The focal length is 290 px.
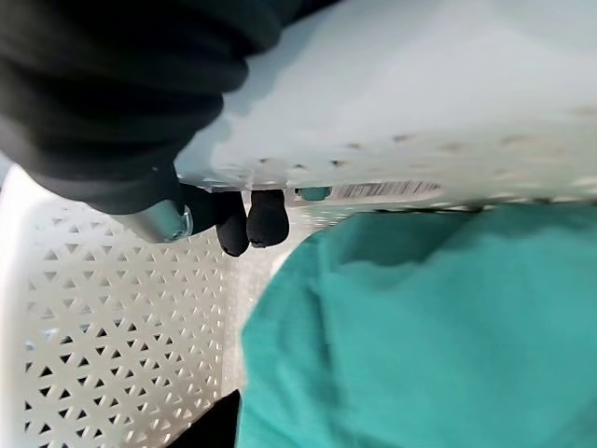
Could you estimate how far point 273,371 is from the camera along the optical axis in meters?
0.141

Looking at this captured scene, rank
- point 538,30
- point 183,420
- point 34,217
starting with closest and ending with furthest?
point 538,30
point 34,217
point 183,420

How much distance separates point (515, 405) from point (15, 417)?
0.196m

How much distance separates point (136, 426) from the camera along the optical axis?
6.97 inches

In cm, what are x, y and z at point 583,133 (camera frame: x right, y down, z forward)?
(4.9, -1.7, 4.7)

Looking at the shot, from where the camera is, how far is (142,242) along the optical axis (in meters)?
0.175

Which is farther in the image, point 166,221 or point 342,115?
point 166,221

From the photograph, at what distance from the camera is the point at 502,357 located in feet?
0.293

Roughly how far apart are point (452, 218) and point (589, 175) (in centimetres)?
4.2

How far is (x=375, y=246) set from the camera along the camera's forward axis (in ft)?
0.403

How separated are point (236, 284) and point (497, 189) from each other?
0.611ft

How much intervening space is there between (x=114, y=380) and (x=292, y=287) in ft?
0.388

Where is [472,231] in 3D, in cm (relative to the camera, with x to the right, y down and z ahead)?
(6.4, -0.2, 10.0)

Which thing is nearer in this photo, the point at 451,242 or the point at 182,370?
the point at 451,242

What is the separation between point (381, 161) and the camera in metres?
0.074

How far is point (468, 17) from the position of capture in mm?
31

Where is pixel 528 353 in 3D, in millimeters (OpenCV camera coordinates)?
(71, 34, 85)

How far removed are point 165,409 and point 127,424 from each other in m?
0.025

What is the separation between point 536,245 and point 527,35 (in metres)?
0.078

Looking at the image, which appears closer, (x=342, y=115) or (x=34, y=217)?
(x=342, y=115)

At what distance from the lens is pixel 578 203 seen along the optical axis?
0.272 ft

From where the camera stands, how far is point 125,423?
172 mm

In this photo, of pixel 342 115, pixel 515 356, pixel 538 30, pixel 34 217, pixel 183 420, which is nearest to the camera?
pixel 538 30
